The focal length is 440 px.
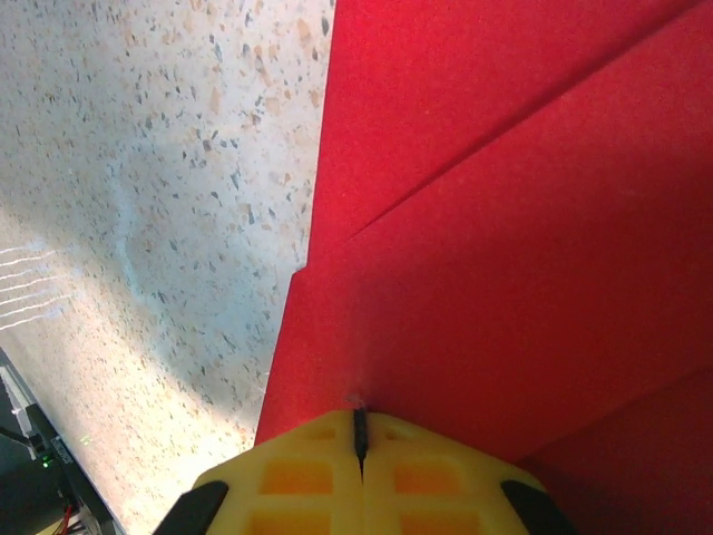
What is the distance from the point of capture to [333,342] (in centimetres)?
9.1

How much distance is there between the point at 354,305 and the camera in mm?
83

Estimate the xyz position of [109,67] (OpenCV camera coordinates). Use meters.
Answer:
(-0.072, -0.059, 0.125)

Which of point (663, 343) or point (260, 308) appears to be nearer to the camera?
point (663, 343)

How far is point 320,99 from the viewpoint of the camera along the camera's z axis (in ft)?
0.248

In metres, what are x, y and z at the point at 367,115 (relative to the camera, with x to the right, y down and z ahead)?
(0.001, -0.025, 0.069)

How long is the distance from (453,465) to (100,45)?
14.3 cm

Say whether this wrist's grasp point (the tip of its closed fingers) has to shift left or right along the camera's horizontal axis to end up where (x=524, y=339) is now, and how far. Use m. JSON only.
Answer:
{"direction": "right", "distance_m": 0.022}

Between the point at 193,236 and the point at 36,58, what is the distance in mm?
112

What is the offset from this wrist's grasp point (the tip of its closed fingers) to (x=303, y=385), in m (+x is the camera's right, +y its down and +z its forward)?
(-0.014, -0.008, 0.011)

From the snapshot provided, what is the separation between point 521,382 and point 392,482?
0.024m

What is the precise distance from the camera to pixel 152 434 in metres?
0.207

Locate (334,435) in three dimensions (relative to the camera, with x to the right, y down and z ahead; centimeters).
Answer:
(-0.4, 2.9, 7.8)

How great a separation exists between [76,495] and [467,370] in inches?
18.65

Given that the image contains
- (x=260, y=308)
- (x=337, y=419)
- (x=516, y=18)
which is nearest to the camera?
(x=516, y=18)

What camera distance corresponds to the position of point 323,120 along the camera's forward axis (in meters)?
0.076

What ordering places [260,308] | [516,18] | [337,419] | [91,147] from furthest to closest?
[91,147], [260,308], [337,419], [516,18]

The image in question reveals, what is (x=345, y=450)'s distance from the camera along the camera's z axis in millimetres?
72

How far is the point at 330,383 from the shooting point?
0.096 m

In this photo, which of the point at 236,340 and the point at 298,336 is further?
the point at 236,340

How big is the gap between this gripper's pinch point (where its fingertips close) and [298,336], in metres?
0.026

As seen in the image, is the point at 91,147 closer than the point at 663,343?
No

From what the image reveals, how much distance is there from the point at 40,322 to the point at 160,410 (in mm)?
199

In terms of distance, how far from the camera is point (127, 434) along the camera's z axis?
0.789 ft

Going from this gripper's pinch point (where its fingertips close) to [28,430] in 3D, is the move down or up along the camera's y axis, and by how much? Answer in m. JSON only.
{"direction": "down", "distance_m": 0.140}

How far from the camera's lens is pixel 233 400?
0.135 m
